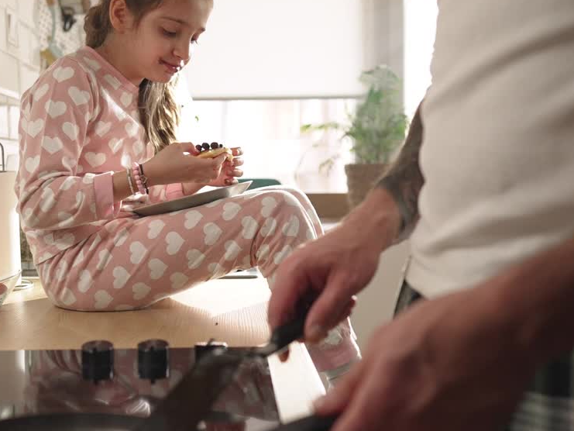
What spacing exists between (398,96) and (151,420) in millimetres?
2686

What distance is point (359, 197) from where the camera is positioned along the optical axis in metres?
2.84

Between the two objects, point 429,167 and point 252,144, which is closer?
point 429,167

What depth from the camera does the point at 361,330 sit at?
102 inches

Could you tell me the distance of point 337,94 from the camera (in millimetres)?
2917

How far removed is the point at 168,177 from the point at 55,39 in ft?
3.67

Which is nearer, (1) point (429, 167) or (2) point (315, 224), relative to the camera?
(1) point (429, 167)

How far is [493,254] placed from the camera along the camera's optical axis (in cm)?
52

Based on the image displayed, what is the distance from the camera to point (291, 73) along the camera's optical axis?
290 centimetres

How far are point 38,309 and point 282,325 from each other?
2.51 ft

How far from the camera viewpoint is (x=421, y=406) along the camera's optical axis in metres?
0.38

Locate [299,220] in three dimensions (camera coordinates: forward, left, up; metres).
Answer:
(1.25, -0.02, -0.01)

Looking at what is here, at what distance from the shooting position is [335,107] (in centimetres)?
298

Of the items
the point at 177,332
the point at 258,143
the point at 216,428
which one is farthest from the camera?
the point at 258,143

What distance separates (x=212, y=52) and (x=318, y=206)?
0.82m

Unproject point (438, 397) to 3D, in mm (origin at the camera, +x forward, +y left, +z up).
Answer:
(377, -83, -100)

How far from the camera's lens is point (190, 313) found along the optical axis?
121 cm

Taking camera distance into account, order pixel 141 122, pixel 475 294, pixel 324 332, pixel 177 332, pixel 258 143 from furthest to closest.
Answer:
pixel 258 143 > pixel 141 122 > pixel 177 332 > pixel 324 332 > pixel 475 294

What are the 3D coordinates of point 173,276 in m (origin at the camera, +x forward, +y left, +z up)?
(1.24, 0.21, -0.11)

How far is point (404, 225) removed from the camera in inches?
29.1

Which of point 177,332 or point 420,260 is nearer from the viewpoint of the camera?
point 420,260

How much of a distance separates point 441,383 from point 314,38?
264 centimetres

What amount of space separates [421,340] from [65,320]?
2.94ft
